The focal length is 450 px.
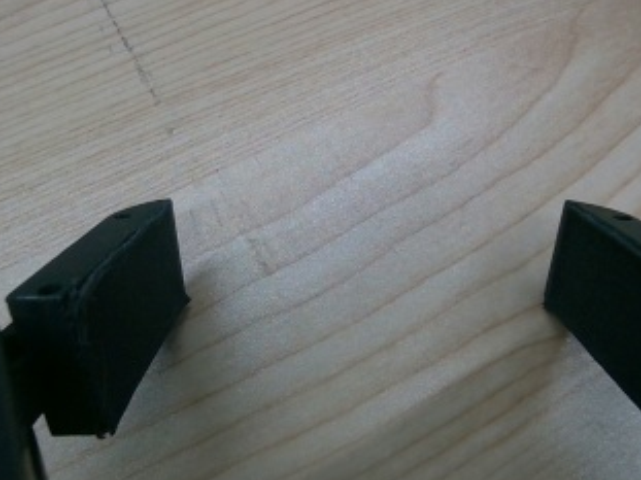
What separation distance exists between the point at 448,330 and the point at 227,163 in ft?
0.23

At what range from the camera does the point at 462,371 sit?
97 millimetres

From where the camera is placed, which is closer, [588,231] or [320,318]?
[588,231]

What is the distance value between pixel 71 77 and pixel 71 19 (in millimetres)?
22

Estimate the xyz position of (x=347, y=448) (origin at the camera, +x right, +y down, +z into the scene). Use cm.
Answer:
(0.6, 4.3, 9.2)

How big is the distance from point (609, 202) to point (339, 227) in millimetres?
71

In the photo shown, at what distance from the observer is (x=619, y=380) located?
0.242 feet

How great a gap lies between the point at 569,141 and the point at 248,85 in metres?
0.09

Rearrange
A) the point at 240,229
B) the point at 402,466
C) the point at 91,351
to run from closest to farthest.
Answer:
the point at 91,351 < the point at 402,466 < the point at 240,229

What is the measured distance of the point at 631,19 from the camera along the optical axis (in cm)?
13.6

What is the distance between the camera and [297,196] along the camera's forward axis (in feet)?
0.38

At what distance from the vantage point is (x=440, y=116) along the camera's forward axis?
4.88 inches

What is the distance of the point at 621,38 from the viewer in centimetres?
13.3

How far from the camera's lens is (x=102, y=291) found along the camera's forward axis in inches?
2.60

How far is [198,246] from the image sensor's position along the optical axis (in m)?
0.11

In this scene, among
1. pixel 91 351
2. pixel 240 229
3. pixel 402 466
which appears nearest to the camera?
pixel 91 351

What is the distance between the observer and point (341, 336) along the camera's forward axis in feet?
0.33

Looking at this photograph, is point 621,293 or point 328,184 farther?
point 328,184

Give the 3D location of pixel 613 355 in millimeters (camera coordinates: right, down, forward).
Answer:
(51, 20, 75)

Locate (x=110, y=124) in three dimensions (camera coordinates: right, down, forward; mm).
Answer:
(-57, -32, 125)

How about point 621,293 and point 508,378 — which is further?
point 508,378

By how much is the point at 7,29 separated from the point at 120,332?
119 millimetres

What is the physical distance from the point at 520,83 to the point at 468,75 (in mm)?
15
